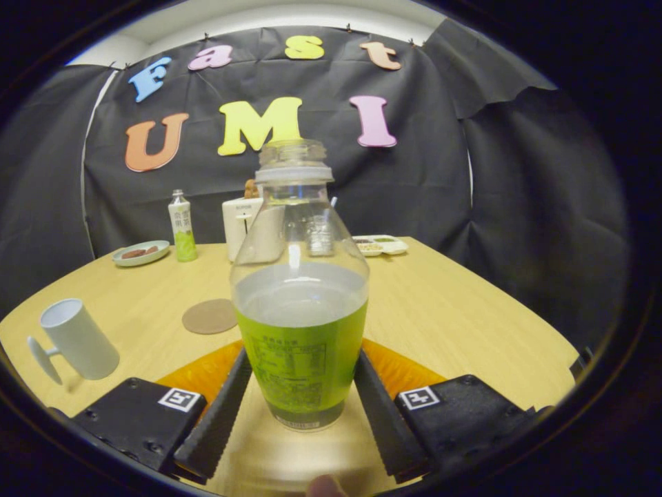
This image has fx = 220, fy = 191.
(1) Depth ordering question: the pale wood worktop near x=461, y=324 in front of the bottle near x=299, y=304 relative to the camera?
Options: Yes | No
Solution: No
(2) what depth is the spot at pixel x=405, y=217 at
Options: 378 millimetres | 3589 millimetres | 1694 millimetres | 800 millimetres
Solution: 800 millimetres
(3) So how far is the bottle near x=299, y=304 from the round brown coaster near x=209, y=316?
Options: 396 millimetres | 249 millimetres
Solution: 249 millimetres
